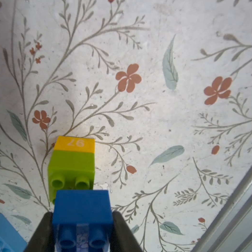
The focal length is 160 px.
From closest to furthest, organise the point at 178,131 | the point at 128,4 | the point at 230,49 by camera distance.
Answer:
the point at 128,4
the point at 230,49
the point at 178,131

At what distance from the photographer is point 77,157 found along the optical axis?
109 millimetres

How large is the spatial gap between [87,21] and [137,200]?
15.3 centimetres

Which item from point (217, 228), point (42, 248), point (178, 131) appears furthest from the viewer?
point (217, 228)

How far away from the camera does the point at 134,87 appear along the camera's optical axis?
0.116 metres

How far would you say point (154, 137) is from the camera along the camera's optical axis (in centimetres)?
13.7

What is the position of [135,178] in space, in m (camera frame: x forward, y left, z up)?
(0.155, -0.007, -0.045)

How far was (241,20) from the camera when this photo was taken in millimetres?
110

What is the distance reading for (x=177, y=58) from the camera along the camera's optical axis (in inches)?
4.44

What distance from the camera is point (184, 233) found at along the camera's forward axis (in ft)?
0.656

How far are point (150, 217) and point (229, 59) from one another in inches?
5.92

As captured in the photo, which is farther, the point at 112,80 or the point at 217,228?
the point at 217,228

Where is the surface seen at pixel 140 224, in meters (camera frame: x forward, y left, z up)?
(0.187, -0.014, -0.104)

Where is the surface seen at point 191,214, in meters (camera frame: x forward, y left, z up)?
(0.187, -0.065, -0.087)

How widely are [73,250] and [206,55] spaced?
131 mm

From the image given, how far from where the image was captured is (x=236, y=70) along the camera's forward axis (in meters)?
0.122

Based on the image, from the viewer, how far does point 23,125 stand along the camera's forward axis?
11.5cm

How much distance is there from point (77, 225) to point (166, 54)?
0.105 meters

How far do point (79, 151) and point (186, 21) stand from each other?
0.101 metres

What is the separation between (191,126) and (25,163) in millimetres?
143

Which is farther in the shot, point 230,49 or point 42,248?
point 230,49

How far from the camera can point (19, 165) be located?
0.131 meters

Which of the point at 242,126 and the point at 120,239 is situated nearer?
the point at 120,239
